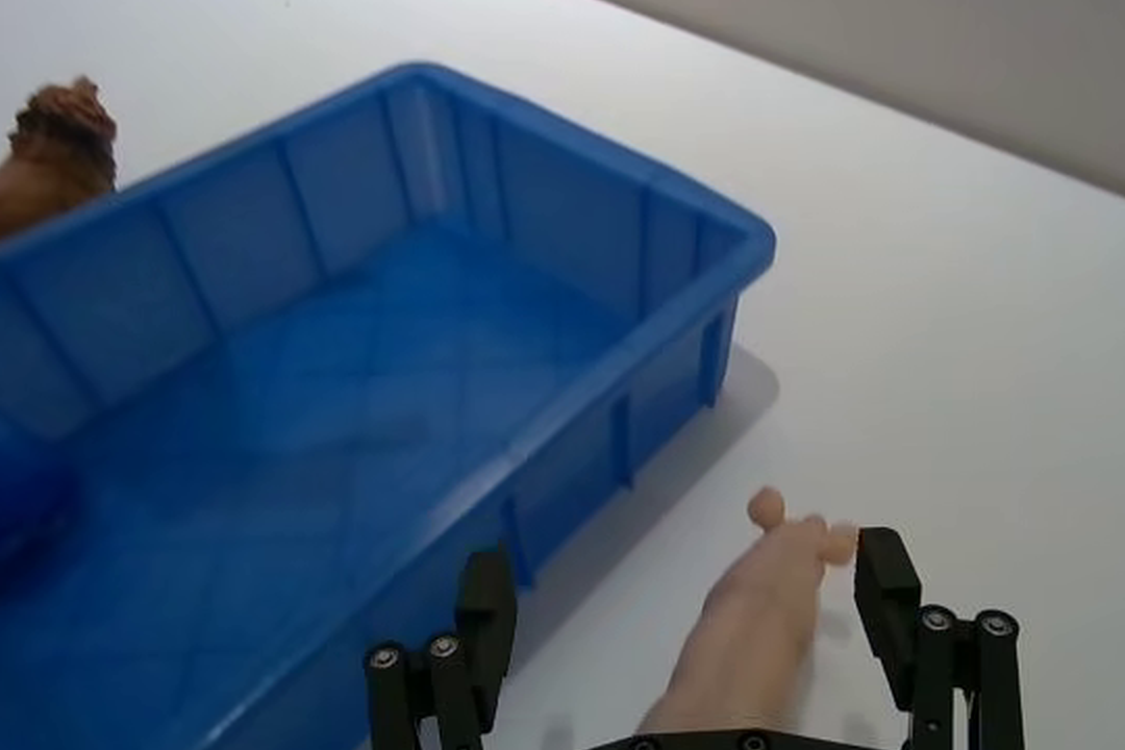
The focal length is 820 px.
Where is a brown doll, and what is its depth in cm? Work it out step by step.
Location: (736, 673)
Opposite edges: (703, 608), (804, 657)
Size in the image = √((804 - 703)² + (657 - 608)²) = 112 px
Real size ≈ 2.7 cm
Depth = focal length × real size / size in the image = 820 × 2.7 / 112 = 19.8 cm
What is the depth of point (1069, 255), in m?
0.375
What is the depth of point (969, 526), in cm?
27.4
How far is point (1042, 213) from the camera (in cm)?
39.7
